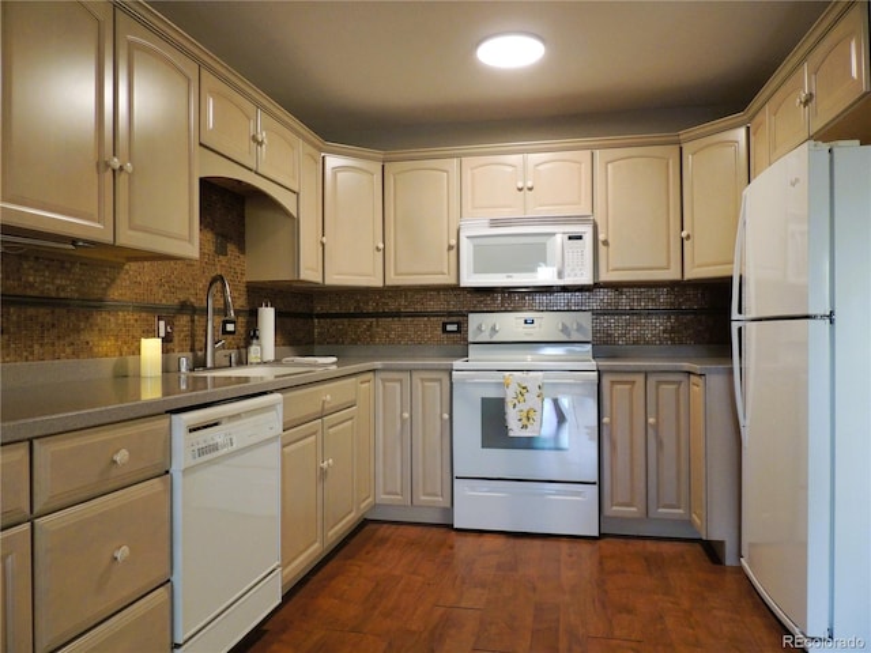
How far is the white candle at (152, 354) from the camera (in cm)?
216.4
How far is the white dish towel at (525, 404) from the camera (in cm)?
301.8
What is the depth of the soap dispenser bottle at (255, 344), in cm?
302.1
